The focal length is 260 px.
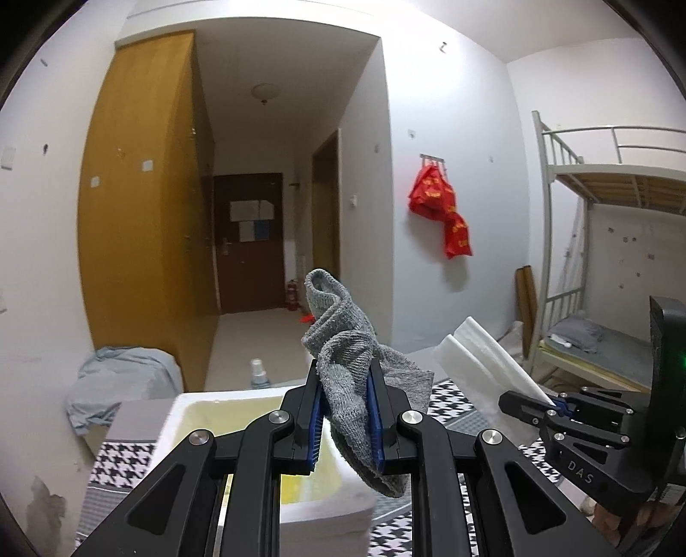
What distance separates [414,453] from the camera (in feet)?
0.22

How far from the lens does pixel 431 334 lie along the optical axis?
67.91 inches

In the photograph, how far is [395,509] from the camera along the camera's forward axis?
10.06 inches

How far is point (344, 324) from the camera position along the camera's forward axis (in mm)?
117

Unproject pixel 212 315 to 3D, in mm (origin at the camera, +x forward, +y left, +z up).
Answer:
(2780, 1540, -200)

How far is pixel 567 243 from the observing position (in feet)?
5.50

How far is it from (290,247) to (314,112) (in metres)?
1.98

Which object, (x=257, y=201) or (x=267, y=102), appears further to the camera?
(x=257, y=201)

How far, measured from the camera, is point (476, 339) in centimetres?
19.6

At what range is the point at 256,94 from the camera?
1.88 metres

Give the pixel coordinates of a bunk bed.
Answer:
(616, 353)

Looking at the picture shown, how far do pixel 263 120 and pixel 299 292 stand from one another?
2.44 m

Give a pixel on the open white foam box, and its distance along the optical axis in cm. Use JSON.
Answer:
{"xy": [188, 411], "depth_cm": 22.9}

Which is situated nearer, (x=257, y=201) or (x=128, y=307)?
(x=128, y=307)

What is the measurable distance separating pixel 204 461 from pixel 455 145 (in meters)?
2.00

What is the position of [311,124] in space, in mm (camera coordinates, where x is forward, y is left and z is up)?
(2657, 400, 2094)

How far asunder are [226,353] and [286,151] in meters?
2.98

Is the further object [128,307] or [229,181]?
[229,181]

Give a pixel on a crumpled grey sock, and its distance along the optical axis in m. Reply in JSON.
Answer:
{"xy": [350, 342], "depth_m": 0.109}

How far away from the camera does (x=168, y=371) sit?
109.6 cm
